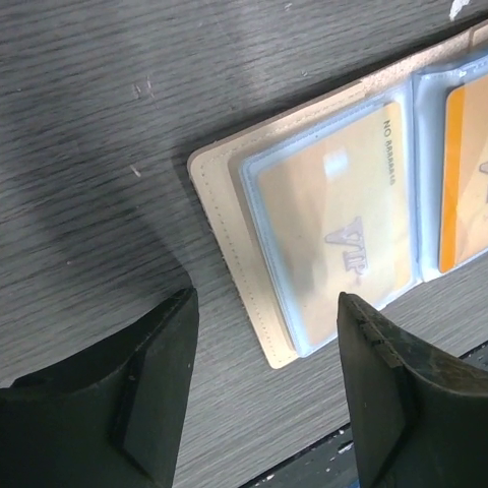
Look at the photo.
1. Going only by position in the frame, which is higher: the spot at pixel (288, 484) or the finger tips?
the finger tips
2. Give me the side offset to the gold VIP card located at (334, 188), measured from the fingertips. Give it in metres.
right: 0.024 metres
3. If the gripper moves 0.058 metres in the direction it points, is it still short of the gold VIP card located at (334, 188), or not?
no
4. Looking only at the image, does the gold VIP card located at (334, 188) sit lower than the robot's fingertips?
no
